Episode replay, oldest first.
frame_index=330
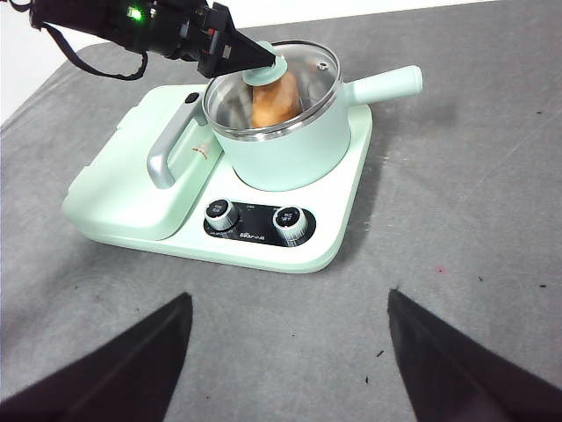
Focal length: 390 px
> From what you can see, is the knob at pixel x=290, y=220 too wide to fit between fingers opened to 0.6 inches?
yes
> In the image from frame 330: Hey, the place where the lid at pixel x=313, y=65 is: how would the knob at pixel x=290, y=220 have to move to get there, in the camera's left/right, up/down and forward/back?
1.0 inches to the right, 6.7 inches up and 1.3 inches forward
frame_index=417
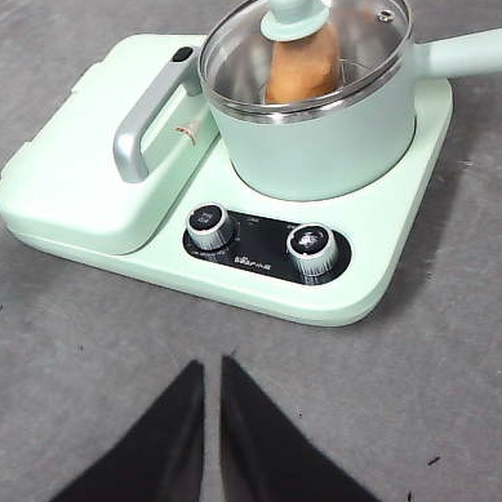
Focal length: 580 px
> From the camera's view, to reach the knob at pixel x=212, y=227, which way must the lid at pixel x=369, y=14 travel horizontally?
left
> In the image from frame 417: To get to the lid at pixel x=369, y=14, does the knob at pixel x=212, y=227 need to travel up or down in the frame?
up
